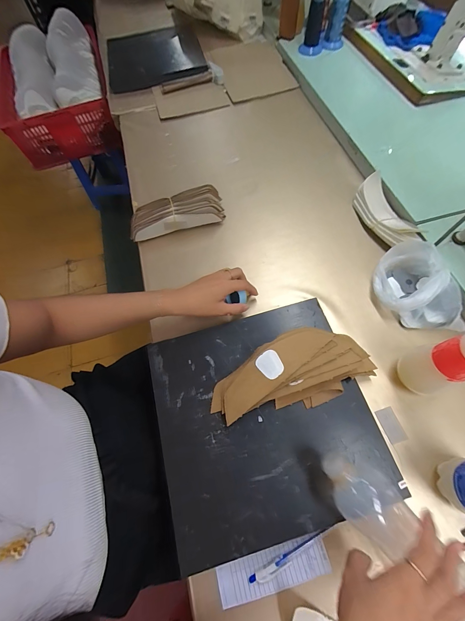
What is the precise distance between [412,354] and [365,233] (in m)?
0.270

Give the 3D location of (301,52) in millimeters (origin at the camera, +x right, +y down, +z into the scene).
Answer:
(203, -764, 782)

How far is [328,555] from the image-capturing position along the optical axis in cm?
33.6

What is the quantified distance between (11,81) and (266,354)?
5.385 feet

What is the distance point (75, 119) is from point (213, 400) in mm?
1163

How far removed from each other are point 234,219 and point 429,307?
0.402m

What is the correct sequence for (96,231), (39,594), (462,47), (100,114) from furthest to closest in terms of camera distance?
(96,231) > (100,114) > (462,47) > (39,594)

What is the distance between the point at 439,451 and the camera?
1.240 ft

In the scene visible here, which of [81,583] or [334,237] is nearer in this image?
[81,583]

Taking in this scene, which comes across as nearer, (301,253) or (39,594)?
(39,594)

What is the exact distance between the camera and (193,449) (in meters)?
0.374

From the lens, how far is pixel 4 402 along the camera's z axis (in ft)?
0.740

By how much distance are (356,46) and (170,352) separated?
97.5cm

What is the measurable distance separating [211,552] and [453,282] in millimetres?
534

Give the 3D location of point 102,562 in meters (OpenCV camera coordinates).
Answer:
(-0.121, 0.235, 0.246)

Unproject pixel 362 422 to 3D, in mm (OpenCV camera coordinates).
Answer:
(189, 162, 383)

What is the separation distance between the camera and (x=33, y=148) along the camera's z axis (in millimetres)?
1008

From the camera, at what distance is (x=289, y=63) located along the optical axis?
842 mm

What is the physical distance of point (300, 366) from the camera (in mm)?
369

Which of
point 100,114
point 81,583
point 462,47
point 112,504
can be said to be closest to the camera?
point 81,583

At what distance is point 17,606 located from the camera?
0.177 m

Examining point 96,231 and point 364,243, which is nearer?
point 364,243

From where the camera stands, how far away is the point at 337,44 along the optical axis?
2.601 ft
